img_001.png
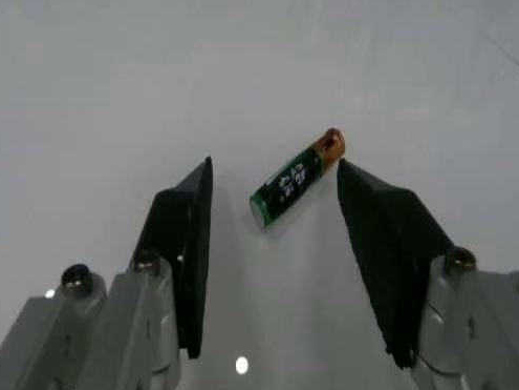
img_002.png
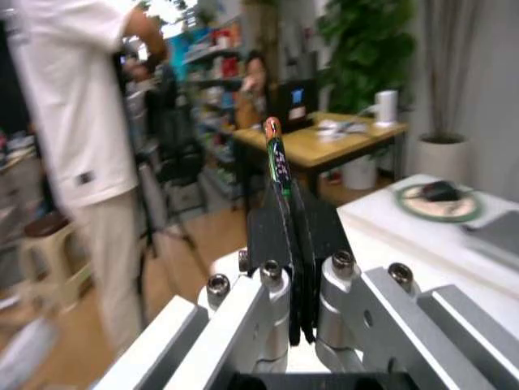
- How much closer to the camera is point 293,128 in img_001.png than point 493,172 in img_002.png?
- 193.7cm
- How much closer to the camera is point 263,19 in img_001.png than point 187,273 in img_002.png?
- 183.4cm
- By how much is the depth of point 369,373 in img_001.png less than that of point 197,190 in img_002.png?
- 330.2cm
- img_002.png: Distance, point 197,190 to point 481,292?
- 315.7cm
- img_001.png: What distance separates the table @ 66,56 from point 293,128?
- 13.3cm
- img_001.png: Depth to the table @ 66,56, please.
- 18.4cm
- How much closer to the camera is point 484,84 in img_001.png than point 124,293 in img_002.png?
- 100.0cm
